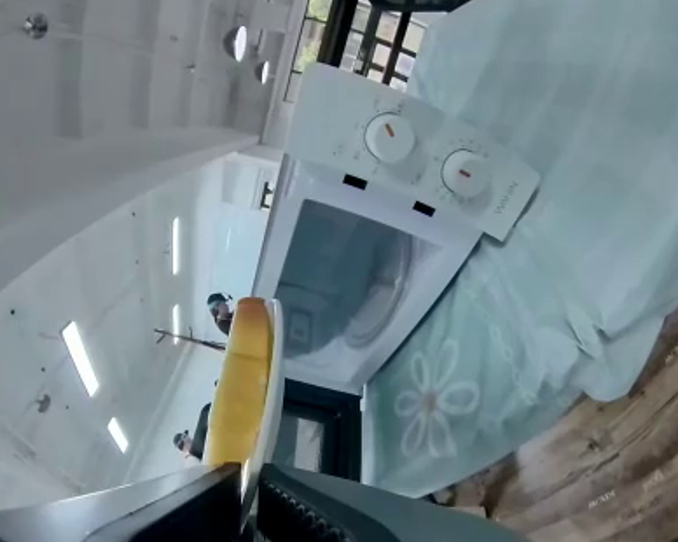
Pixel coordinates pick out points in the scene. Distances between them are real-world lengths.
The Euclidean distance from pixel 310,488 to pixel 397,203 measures 27 cm.
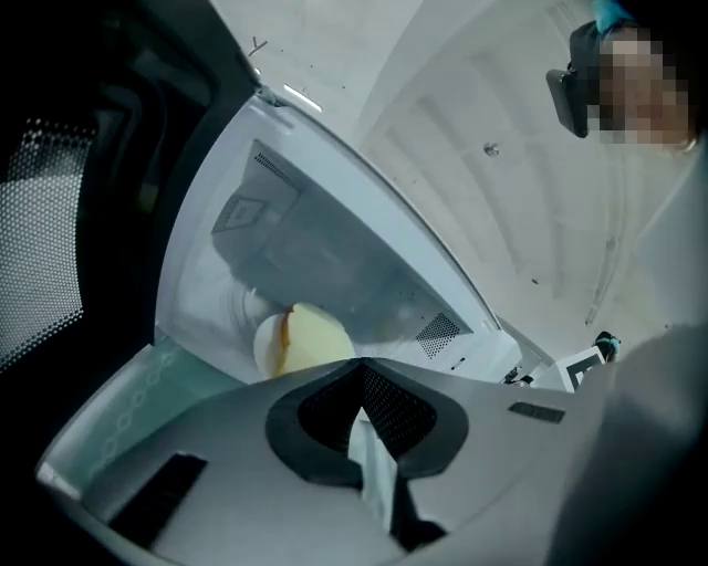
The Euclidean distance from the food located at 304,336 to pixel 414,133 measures 400 cm.
